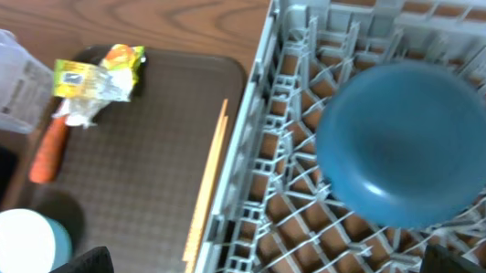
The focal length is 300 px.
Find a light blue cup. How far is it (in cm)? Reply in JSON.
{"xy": [26, 246], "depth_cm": 41.6}
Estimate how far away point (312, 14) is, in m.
0.421
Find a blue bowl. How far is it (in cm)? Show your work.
Pixel: (407, 138)
Endpoints: (339, 90), (474, 197)
Size in the image = √((474 - 339)² + (197 - 90)²) = 172 px
Real size ≈ 17.9 cm
Distance = focal length × real size / size in the image = 300 × 17.9 / 172 = 31.2 cm
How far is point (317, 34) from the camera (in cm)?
45.4
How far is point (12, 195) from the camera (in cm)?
44.9
